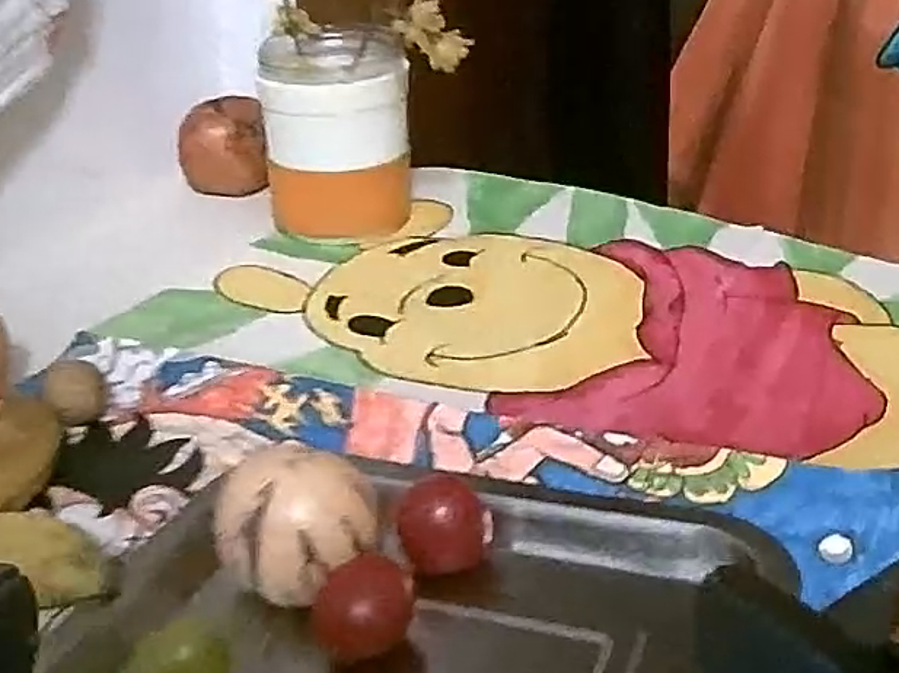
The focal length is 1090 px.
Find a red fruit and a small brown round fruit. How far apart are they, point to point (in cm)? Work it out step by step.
Red fruit: pixel (366, 602), depth ≈ 30.1 cm
Small brown round fruit: pixel (220, 143), depth ≈ 63.4 cm
Offset across the image ≈ 20.1 cm
Depth offset = 63.4 - 30.1 = 33.3 cm
Straight-line distance = sqrt(offset across the image^2 + depth offset^2) = sqrt(20.1^2 + 33.3^2) = 38.9 cm
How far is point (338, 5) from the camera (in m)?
0.63
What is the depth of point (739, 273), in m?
0.52
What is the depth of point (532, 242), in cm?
55.5
